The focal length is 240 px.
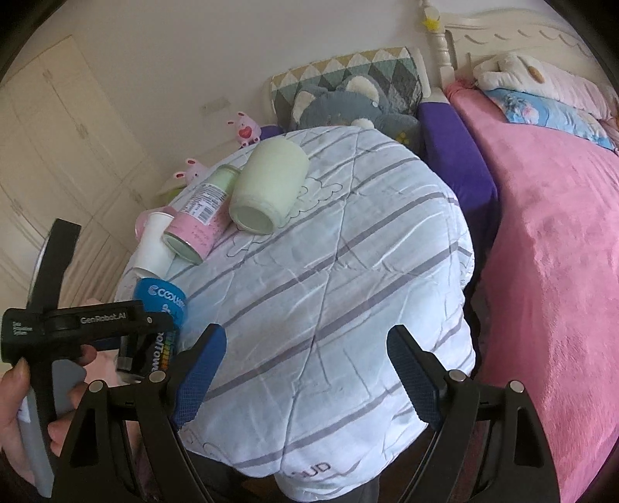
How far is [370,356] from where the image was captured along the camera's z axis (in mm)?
156

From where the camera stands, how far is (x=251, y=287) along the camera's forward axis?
0.763 feet

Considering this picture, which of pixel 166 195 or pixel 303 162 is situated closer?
pixel 303 162

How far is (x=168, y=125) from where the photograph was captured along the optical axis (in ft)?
4.492

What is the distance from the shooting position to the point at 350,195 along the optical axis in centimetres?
26.0

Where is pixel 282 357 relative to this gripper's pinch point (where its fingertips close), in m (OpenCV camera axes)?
(-0.018, 0.035, 0.046)

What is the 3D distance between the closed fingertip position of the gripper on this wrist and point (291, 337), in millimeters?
59

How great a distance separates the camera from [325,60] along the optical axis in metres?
0.783

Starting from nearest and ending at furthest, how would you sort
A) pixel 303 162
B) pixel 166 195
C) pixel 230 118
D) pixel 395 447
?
pixel 395 447 → pixel 303 162 → pixel 230 118 → pixel 166 195

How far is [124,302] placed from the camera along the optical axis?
136mm

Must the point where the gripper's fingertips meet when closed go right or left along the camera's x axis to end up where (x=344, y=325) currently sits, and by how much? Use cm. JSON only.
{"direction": "right", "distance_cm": 2.8}

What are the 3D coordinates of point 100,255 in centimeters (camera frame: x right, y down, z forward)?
(-161.8, -8.2, 136.9)

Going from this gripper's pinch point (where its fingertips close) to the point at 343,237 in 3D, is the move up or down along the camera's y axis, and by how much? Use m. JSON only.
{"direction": "up", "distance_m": 0.063}

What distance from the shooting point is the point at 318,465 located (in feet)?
0.448

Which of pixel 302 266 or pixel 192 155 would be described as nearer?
pixel 302 266

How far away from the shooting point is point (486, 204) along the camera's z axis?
15.27 inches

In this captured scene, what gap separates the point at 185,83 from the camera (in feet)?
3.461

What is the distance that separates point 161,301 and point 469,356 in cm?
34.1

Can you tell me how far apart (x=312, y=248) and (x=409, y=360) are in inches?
6.31

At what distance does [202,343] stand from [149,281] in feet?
0.571

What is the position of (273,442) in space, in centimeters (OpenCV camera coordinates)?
(-2.3, 13.0, 14.0)

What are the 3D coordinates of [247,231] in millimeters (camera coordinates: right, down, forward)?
(-73, -42, 294)

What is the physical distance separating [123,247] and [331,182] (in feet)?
6.586

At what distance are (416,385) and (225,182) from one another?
1.014 feet

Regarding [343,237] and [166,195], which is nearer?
[343,237]

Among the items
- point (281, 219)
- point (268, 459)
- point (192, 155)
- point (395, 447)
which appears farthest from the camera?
point (192, 155)

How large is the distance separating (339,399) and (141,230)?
0.405 m
